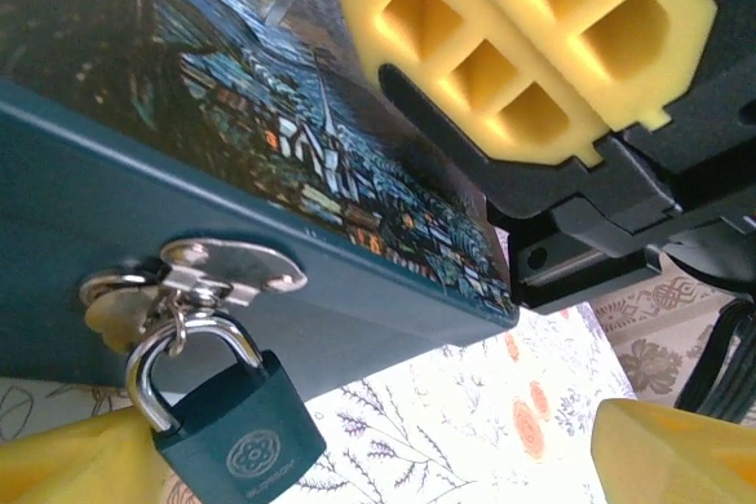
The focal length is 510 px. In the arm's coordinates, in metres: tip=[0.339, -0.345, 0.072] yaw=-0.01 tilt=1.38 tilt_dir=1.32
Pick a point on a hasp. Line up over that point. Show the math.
Hasp: at (220, 268)
Going straight down, the gripper lands at: (199, 496)
Gap right in the picture ≈ -0.043 m, ignoring height (the point only appears right of the landing spot because of the viewpoint)
Gap up in the picture ≈ 0.005 m
Picture right, in the arm's axes = (cos(yaw), sin(yaw)) = (cos(-0.01), sin(-0.01)) = (1.000, -0.010)
Picture up, in the arm's axes = (-sin(yaw), cos(yaw)) = (0.010, 1.000)
Move = gap right × picture right + gap up × picture up = -0.043 × (1.000, -0.010) + 0.005 × (0.010, 1.000) = (-0.043, 0.005) m
Target = tip + move = (0.339, -0.345) + (-0.043, 0.005) = (0.296, -0.340) m
Distance to move = √((-0.043)² + 0.005²) = 0.043 m
Lined up before the move (within 0.02 m)? 0.043 ≥ 0.02, so no
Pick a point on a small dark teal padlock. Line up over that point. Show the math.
Small dark teal padlock: at (224, 430)
Going straight down, the gripper lands at: (199, 496)
Gap right in the picture ≈ -0.024 m, ignoring height (the point only appears right of the landing spot because of the viewpoint)
Gap up in the picture ≈ -0.007 m, ignoring height (the point only appears above the landing spot because of the viewpoint)
Picture right, in the arm's axes = (cos(yaw), sin(yaw)) = (cos(-0.01), sin(-0.01)) = (1.000, -0.010)
Picture up, in the arm's axes = (-sin(yaw), cos(yaw)) = (0.010, 1.000)
Move = gap right × picture right + gap up × picture up = -0.024 × (1.000, -0.010) + (-0.007) × (0.010, 1.000) = (-0.024, -0.007) m
Target = tip + move = (0.339, -0.345) + (-0.024, -0.007) = (0.315, -0.352) m
Distance to move = √((-0.024)² + (-0.007)²) = 0.025 m
Lined up before the move (within 0.02 m)? 0.025 ≥ 0.02, so no
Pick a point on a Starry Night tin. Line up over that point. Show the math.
Starry Night tin: at (149, 188)
Going straight down, the gripper lands at: (199, 496)
Gap right in the picture ≈ -0.059 m
Gap up in the picture ≈ 0.000 m
Picture right, in the arm's axes = (cos(yaw), sin(yaw)) = (cos(-0.01), sin(-0.01)) = (1.000, -0.010)
Picture up, in the arm's axes = (-sin(yaw), cos(yaw)) = (0.010, 1.000)
Move = gap right × picture right + gap up × picture up = -0.059 × (1.000, -0.010) + 0.000 × (0.010, 1.000) = (-0.059, 0.001) m
Target = tip + move = (0.339, -0.345) + (-0.059, 0.001) = (0.280, -0.344) m
Distance to move = √((-0.059)² + 0.001²) = 0.059 m
Lined up before the move (within 0.02 m)? 0.059 ≥ 0.02, so no
